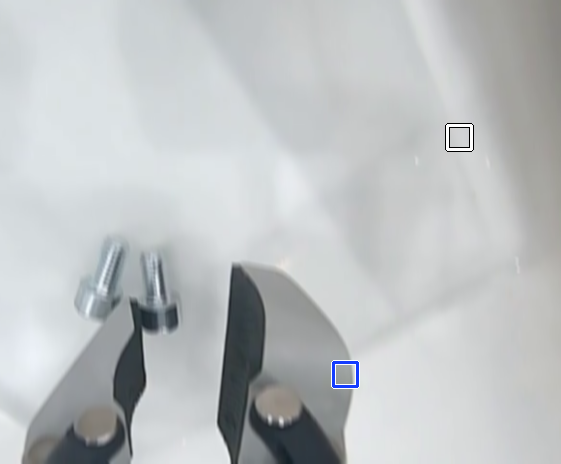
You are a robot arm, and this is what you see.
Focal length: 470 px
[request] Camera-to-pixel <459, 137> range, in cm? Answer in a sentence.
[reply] Its depth is about 13.5 cm.
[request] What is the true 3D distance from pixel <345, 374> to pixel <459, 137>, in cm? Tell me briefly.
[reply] Somewhere around 7.6 cm.
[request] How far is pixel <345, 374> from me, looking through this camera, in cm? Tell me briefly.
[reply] Around 9.5 cm.
